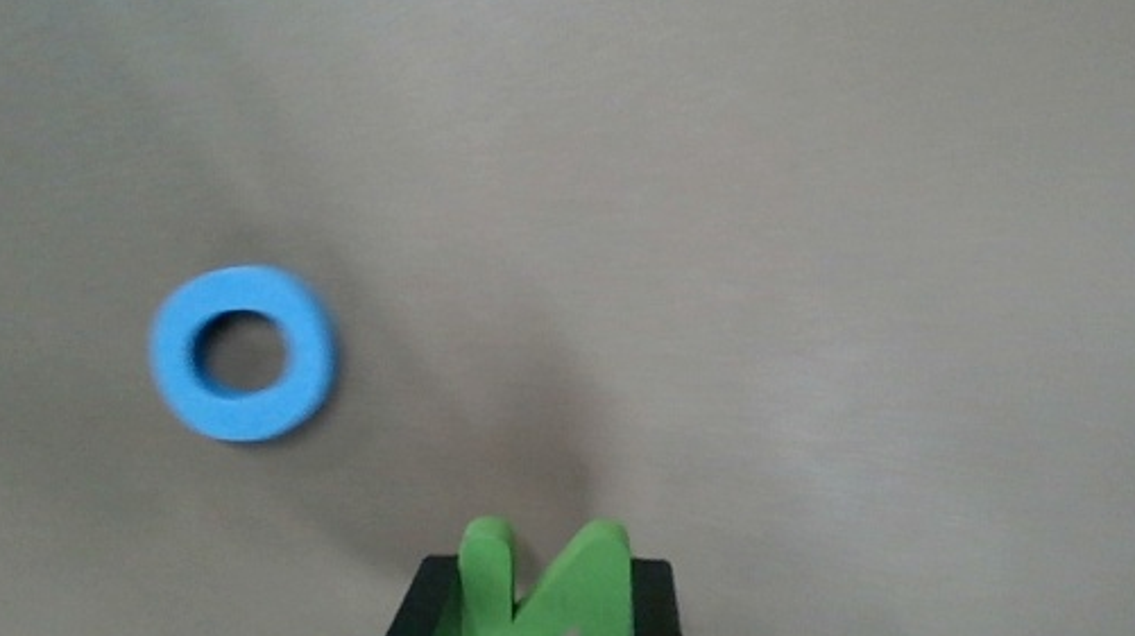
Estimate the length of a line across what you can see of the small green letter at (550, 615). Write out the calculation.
Physical span ≈ 2.8 cm
Opposite edges: (465, 615), (630, 615)
Span in pixels = 630 − 465 = 165 px
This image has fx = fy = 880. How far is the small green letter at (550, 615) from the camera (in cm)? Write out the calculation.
Depth = focal length × physical span / span in pixels = 880 × 2.8 / 165 = 14.9 cm
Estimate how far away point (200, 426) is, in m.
0.160
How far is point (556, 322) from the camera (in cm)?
16.9
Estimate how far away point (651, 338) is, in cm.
17.0
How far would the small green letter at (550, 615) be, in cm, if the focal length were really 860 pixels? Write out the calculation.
Depth = focal length × physical span / span in pixels = 860 × 2.8 / 165 = 14.6 cm
